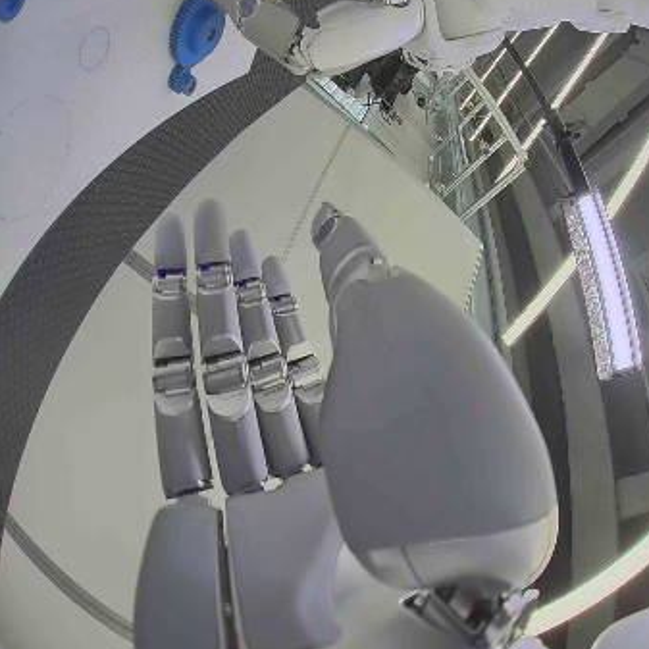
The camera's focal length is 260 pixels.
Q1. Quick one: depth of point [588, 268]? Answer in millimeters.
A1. The camera is 385 mm from point [588, 268].

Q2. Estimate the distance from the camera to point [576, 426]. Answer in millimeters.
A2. That's 1256 mm.

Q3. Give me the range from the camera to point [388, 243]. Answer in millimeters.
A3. Point [388, 243] sits about 1097 mm away.

